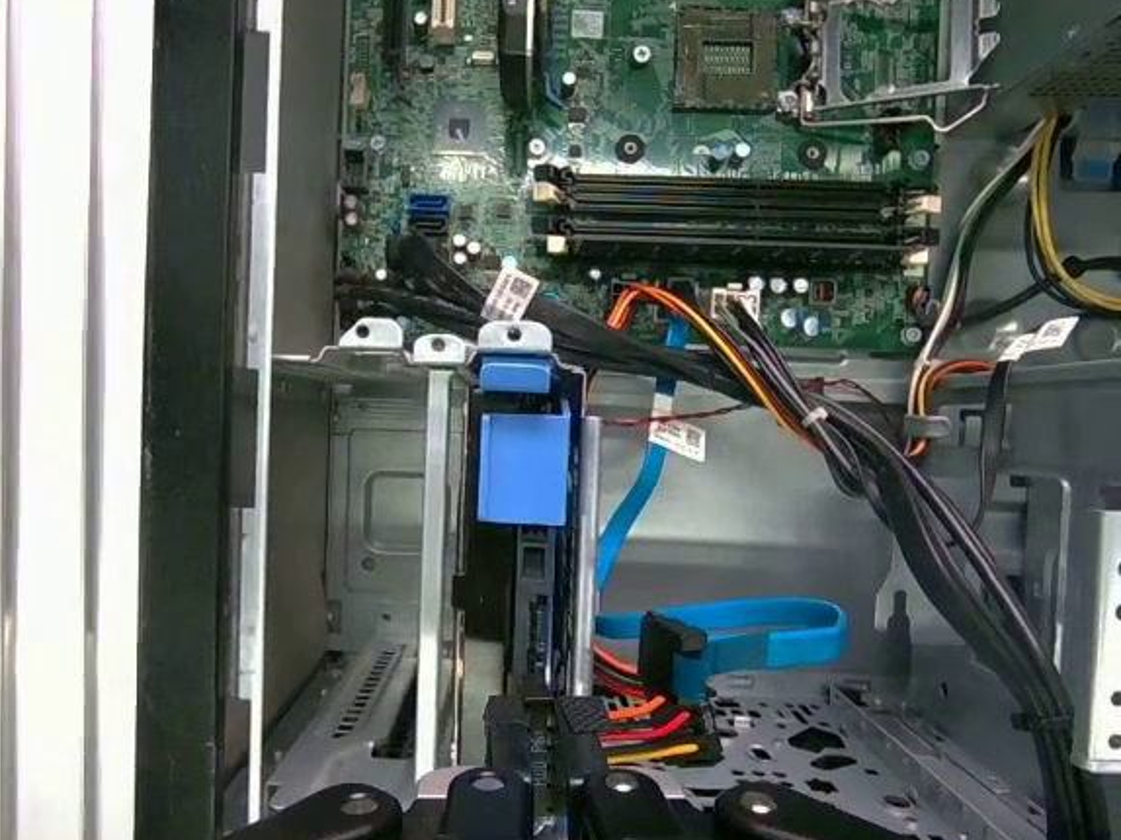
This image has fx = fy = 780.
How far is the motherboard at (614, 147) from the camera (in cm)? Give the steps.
Physical span ≈ 24.5 cm
Endpoints: (344, 142), (933, 155)
Span in pixels = √((933 - 344)² + (155 - 142)²) = 589 px
Distance from the camera = focal length · physical span / span in pixels = 780 · 24.5 / 589 = 32.4 cm
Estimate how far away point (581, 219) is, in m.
0.32
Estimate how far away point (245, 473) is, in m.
0.18
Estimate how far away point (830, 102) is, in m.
0.31
